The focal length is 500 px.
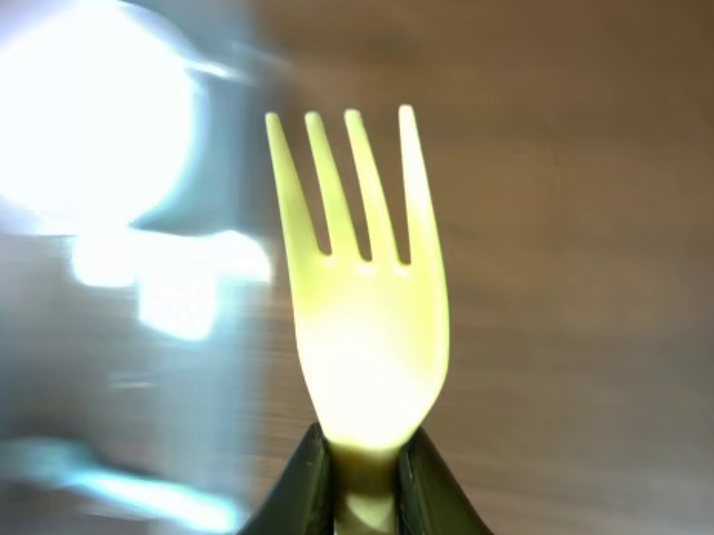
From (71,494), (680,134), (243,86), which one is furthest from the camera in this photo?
(71,494)

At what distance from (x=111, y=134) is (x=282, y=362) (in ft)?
0.55

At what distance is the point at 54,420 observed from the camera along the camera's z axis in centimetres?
31.4

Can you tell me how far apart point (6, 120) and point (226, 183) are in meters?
0.15

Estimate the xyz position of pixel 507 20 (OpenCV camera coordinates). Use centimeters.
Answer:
(7.8, -12.9, 25.5)

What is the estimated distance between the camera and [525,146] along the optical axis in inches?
10.07

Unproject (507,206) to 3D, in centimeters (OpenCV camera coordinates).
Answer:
(7.9, -3.2, 25.9)

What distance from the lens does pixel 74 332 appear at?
309mm

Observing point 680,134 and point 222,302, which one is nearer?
point 680,134

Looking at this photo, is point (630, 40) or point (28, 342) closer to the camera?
point (630, 40)

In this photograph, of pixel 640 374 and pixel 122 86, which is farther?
pixel 122 86

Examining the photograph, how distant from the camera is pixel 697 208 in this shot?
0.792ft

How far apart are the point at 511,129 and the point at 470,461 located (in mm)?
178

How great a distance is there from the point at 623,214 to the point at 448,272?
3.69 inches

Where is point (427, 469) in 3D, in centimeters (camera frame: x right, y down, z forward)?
(1.0, 2.9, 7.2)

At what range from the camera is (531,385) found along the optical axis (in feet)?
0.85

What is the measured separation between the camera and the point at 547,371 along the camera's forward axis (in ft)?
0.85

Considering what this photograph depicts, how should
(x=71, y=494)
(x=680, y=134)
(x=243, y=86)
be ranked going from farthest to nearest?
(x=71, y=494), (x=243, y=86), (x=680, y=134)

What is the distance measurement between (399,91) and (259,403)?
0.19 meters

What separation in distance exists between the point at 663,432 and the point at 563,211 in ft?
0.41

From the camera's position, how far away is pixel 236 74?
0.928 feet

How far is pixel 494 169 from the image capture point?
0.850 feet

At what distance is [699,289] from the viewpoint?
24.3cm
